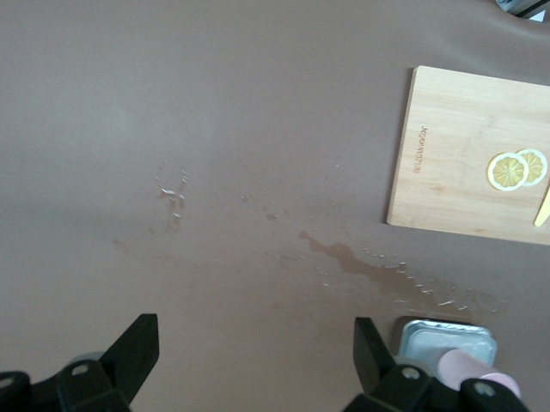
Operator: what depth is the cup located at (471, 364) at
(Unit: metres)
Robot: I'd estimate 0.473 metres.
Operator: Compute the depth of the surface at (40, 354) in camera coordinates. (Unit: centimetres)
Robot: Roughly 52.9 centimetres.
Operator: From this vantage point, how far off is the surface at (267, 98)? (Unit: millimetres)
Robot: Maybe 495 millimetres.
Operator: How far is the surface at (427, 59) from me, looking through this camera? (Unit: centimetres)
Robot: Roughly 50.0 centimetres from the viewpoint.
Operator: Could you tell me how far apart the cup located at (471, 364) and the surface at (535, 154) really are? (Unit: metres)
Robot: It's about 0.335 metres.
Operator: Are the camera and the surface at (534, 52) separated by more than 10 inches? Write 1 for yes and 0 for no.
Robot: 1
